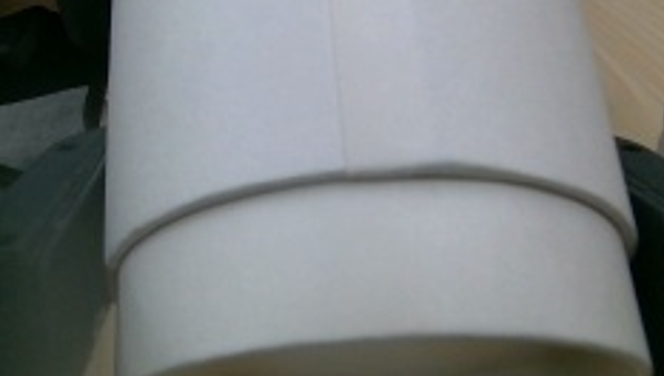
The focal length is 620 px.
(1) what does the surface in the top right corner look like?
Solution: it looks like light tan wood with a visible grain.
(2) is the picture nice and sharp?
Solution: no, it's rather soft and grainy.
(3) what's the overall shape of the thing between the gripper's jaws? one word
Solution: cylinder
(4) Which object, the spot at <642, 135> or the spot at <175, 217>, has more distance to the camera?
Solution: The spot at <642, 135>.
